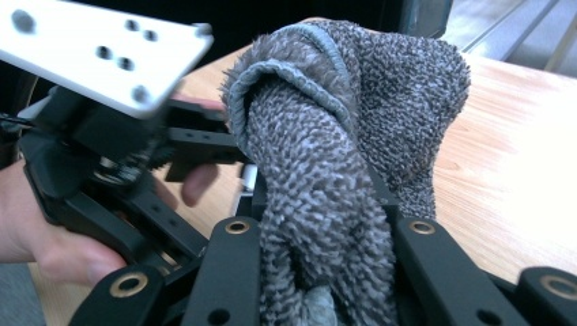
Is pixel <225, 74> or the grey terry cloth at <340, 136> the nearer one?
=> the grey terry cloth at <340, 136>
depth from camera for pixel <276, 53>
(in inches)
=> Estimated at 3.2 in.
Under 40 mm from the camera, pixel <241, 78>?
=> Nope.
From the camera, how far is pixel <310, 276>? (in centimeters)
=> Its depth is about 6.6 cm.
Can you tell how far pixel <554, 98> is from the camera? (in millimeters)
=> Pixel <554, 98> sits about 361 mm away.
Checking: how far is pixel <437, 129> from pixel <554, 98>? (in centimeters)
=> Close to 38.6 cm.
